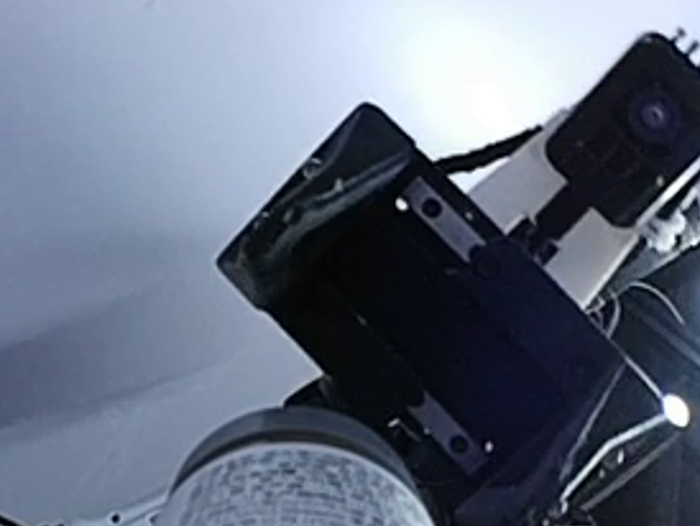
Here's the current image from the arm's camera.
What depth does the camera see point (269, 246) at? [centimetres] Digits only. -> 21.9
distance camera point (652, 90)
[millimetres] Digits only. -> 226
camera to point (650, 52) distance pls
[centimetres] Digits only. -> 22.4
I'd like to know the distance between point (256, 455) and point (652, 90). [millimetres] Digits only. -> 155
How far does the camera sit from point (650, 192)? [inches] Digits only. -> 9.2
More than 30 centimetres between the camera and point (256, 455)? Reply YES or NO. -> NO.
